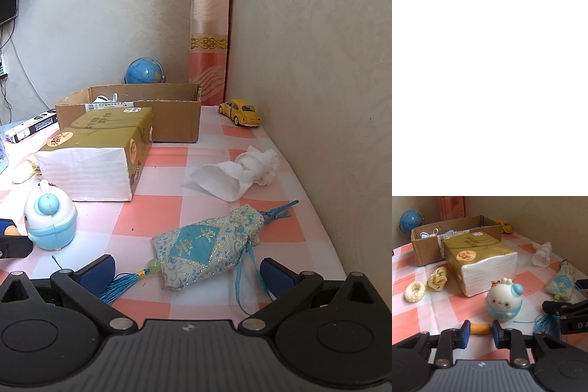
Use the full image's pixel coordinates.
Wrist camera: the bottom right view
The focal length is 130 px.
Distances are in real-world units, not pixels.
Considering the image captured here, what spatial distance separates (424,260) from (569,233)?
0.367 m

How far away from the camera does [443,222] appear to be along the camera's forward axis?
34.7 cm

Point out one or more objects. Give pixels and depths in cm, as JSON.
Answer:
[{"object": "globe", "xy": [412, 220], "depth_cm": 78.1}, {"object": "large tissue pack", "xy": [481, 264], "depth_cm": 18.2}, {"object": "small orange foam plug", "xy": [481, 328], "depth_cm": 15.7}, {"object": "yellow cloth", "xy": [438, 281], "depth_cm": 19.4}, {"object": "open cardboard box", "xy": [426, 250], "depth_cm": 26.0}, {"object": "cream scrunchie", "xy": [415, 292], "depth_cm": 21.1}]

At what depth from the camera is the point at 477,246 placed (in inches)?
8.31

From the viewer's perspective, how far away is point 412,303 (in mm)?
200

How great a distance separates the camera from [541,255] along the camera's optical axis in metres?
0.265

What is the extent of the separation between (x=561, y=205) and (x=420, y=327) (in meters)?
0.409

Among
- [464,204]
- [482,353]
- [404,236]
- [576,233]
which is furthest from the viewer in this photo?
[404,236]

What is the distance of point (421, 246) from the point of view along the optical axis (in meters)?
0.248

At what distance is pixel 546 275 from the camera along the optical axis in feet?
0.837

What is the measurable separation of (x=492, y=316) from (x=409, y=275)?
0.216m

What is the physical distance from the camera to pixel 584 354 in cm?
5.7

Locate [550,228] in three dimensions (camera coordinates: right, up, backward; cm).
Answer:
(17.7, 18.6, -31.8)

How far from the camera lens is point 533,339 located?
0.311ft

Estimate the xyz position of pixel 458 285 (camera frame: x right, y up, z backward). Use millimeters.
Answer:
(-56, 15, -231)

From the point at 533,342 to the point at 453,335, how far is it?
6.5cm

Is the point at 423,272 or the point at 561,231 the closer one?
the point at 423,272

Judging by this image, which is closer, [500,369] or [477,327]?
[500,369]
